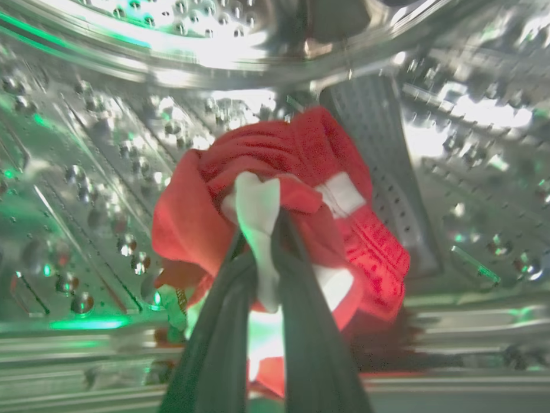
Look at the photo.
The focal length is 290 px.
Q1. What's the distance from my viewpoint to the spot at 319,74? Roughly is fine.
A1. The spot at 319,74 lies at roughly 290 mm from the camera.

Q2. camera to the spot at 341,61 distance pls
Roughly is fine.
A2. The z-distance from the camera to the spot at 341,61 is 289 mm.

Q3. Compute the depth of the spot at 340,47 in camera coordinates. Roughly is fine.
A3. The camera is separated from the spot at 340,47 by 290 mm.

Q4. i need the depth for the spot at 444,12
Roughly is fine.
A4. The spot at 444,12 appears at a camera distance of 242 mm.

Q5. Distance from the spot at 340,47 to the spot at 444,12? Roughly is fine.
A5. Taking depth into account, the spot at 444,12 and the spot at 340,47 are 94 mm apart.

Q6. What is the Euclidean distance between the spot at 319,74 and the spot at 341,61? Roughly is fine.
A6. A straight line from the spot at 319,74 to the spot at 341,61 would be 26 mm long.

